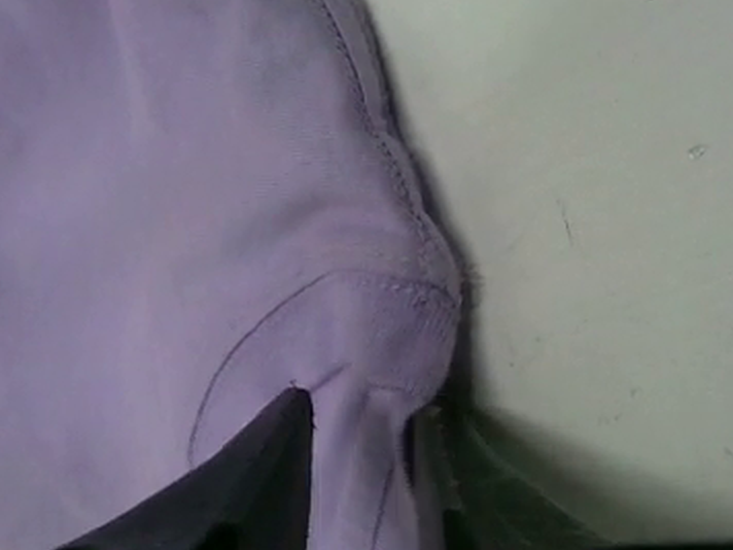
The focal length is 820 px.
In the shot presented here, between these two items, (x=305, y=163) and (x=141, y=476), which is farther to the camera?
(x=141, y=476)

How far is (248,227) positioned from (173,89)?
0.036m

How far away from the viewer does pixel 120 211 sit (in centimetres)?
21.3

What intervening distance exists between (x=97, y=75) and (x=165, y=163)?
36 mm

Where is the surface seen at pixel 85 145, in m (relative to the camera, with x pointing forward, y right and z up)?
(0.220, -0.075, 0.035)

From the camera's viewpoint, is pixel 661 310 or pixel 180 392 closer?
pixel 661 310

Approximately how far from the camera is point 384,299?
0.147 meters

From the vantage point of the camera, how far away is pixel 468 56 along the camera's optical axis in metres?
0.139

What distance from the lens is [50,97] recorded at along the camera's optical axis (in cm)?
22.5

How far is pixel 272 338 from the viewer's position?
0.174 meters

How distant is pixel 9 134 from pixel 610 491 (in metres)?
0.200

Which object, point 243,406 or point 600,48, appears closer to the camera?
point 600,48

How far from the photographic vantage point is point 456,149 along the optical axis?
14.2 cm

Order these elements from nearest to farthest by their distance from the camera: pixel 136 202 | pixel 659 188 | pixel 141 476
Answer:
pixel 659 188
pixel 136 202
pixel 141 476

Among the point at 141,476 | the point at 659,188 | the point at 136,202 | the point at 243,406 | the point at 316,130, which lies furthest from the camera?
the point at 141,476

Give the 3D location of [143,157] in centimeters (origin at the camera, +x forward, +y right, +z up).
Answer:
(19.9, -5.4, 2.8)

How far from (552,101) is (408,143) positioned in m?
0.032

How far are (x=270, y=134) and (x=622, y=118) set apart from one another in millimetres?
71

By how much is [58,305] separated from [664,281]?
18.8 centimetres

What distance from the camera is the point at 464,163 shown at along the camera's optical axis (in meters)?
0.141

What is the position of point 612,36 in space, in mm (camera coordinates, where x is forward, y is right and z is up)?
(118, 36, 35)

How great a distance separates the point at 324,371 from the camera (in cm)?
16.2

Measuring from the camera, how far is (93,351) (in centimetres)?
23.6
